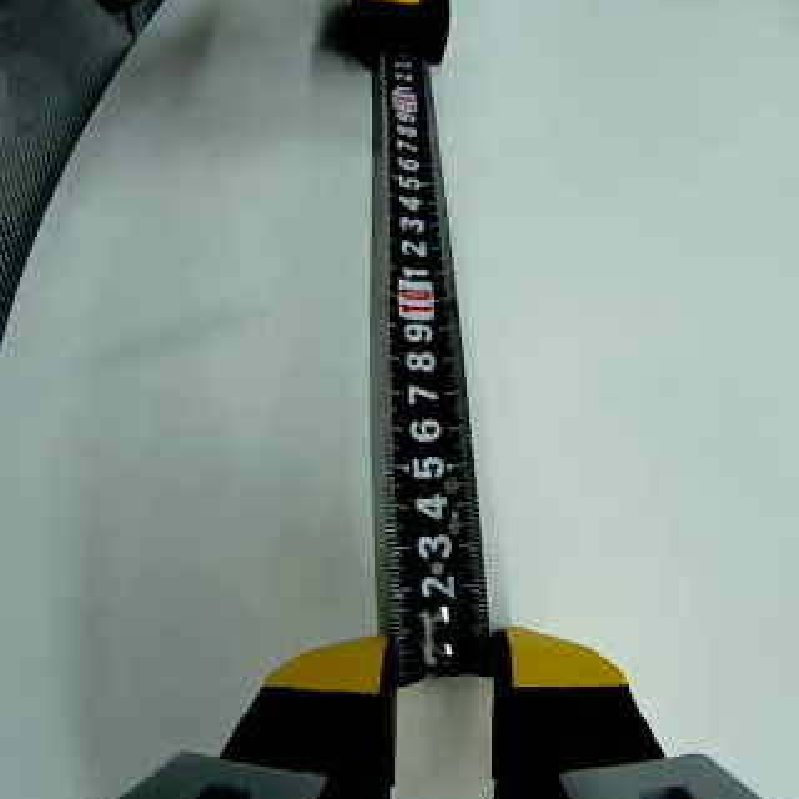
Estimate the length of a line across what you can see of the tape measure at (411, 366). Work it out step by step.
Physical span ≈ 2.2 cm
Edge pixels: (375, 369), (462, 364)
Span in pixels = √((462 − 375)² + (369 − 364)²) = 87 px
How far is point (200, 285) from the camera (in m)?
0.16
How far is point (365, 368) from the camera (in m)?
0.15
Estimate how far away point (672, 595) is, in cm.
12.4
